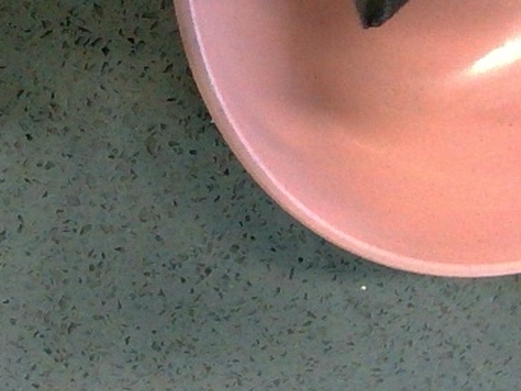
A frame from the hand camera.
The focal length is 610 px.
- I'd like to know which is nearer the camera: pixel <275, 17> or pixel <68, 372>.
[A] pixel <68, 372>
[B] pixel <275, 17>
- B
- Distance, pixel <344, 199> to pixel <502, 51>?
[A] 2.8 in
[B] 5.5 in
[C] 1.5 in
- A
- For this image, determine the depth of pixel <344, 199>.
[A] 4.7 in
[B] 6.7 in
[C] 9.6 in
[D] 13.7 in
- A
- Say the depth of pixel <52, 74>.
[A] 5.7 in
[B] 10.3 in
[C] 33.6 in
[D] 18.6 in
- A
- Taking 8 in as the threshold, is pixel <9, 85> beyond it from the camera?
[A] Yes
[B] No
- B
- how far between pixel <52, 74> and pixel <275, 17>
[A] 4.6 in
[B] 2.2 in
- B
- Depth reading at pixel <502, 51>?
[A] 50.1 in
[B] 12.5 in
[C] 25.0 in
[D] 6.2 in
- D
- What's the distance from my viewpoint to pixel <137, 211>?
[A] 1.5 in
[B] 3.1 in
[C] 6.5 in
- C
